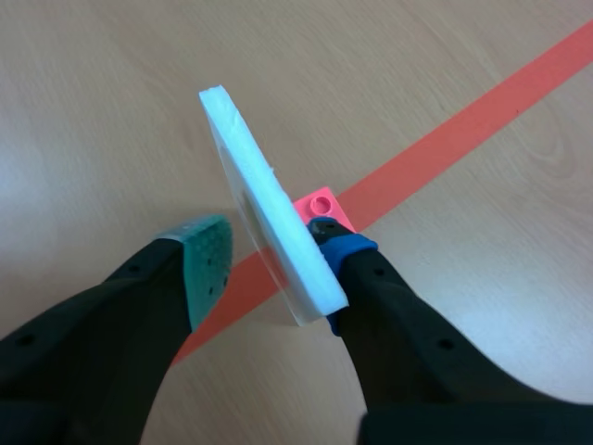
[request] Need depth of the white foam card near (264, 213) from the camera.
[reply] 3.1 inches
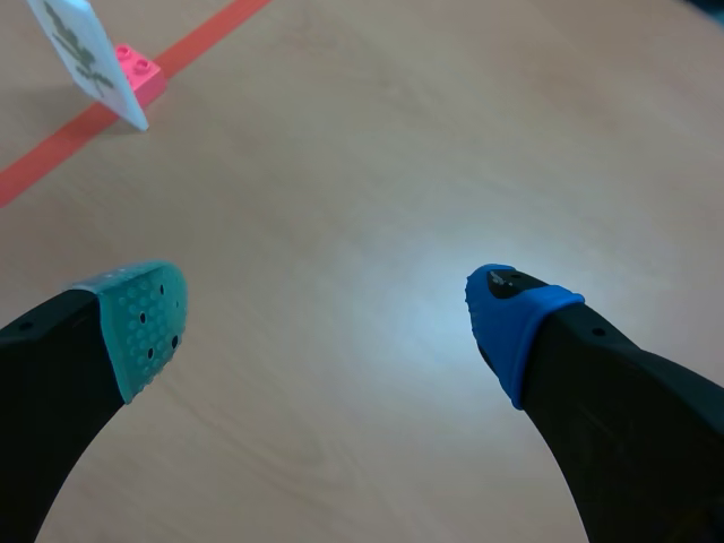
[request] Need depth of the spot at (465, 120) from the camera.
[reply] 13.2 inches
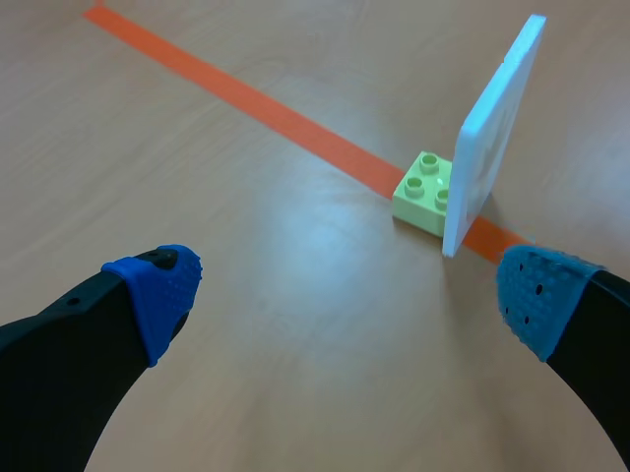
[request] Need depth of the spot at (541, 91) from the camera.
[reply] 8.9 inches
